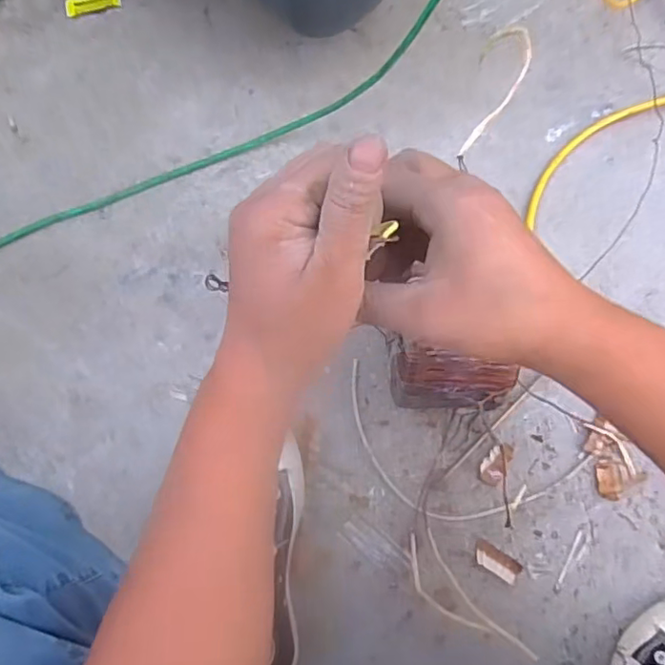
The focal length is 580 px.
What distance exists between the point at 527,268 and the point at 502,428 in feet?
1.32

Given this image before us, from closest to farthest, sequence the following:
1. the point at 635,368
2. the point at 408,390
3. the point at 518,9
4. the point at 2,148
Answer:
the point at 635,368
the point at 408,390
the point at 2,148
the point at 518,9

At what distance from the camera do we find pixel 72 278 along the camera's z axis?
63.6 centimetres

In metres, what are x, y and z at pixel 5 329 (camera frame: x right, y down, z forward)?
(-0.356, -0.003, 0.620)

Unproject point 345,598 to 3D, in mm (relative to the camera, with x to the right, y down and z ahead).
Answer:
(13, 268, 575)

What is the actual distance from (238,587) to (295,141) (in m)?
0.55

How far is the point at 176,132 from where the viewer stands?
67.8 centimetres

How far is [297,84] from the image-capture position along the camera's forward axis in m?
0.70

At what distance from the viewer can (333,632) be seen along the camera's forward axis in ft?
1.86

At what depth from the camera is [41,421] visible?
0.60 metres

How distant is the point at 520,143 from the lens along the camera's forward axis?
69.1cm

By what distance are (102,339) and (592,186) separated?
1.917 feet

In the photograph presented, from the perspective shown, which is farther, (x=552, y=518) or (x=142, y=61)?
(x=142, y=61)

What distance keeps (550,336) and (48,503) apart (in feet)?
1.21

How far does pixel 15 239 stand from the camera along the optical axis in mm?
631

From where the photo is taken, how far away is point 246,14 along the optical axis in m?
0.72

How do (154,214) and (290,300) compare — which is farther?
(154,214)

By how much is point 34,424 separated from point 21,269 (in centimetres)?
17.1

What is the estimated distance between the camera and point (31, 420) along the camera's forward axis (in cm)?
60.6

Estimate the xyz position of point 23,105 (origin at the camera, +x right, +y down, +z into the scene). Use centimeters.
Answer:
(-36.4, -26.7, 67.3)

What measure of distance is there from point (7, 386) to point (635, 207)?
2.405ft

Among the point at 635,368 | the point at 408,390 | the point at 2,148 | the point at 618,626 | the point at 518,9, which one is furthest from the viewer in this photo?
the point at 518,9

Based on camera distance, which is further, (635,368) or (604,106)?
(604,106)
